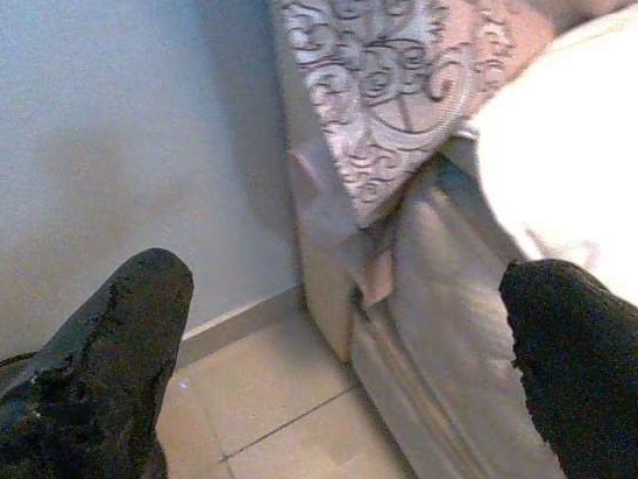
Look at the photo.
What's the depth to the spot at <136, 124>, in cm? 45.6 cm
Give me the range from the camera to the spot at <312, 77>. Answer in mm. 267 mm
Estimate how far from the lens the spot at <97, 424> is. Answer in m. 0.060 m
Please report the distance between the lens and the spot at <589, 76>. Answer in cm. 34.0 cm
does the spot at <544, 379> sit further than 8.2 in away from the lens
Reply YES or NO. NO
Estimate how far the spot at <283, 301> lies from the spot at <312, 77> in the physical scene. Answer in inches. 24.6 in
